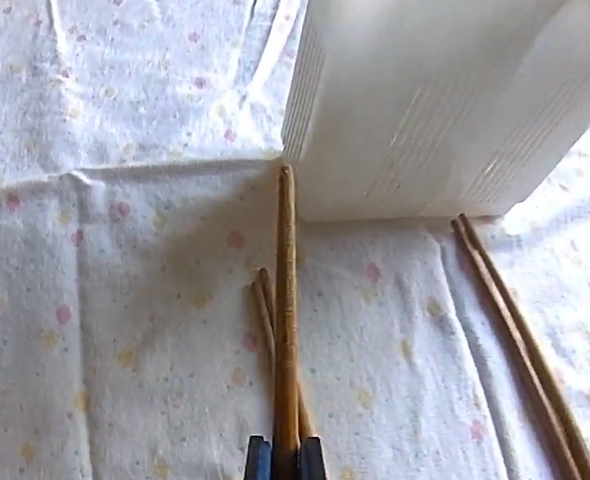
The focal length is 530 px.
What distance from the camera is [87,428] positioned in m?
0.194

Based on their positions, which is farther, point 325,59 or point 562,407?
point 562,407

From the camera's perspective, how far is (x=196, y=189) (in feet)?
0.873

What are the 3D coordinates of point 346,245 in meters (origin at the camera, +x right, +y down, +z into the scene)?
(0.025, 0.003, 0.262)

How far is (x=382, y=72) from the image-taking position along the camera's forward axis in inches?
7.16

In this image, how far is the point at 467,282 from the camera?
0.264m

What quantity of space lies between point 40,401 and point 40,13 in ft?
0.939

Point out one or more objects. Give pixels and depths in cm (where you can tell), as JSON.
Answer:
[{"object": "white utensil holder", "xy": [459, 88], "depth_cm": 19.3}, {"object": "flowered tablecloth", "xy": [28, 192], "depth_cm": 24.8}, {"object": "dark chopstick", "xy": [286, 364]}]

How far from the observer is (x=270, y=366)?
22.3 cm

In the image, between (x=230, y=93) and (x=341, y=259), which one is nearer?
(x=341, y=259)

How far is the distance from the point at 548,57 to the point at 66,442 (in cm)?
24.3

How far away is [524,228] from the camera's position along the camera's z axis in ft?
0.954

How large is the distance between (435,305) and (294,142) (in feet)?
0.339

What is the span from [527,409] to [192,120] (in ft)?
0.766

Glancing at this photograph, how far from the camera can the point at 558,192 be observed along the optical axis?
1.033 ft

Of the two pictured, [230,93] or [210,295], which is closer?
[210,295]

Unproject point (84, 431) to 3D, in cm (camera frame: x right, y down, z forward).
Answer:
(-8.6, 7.5, 19.3)

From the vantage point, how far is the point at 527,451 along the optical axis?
221 mm
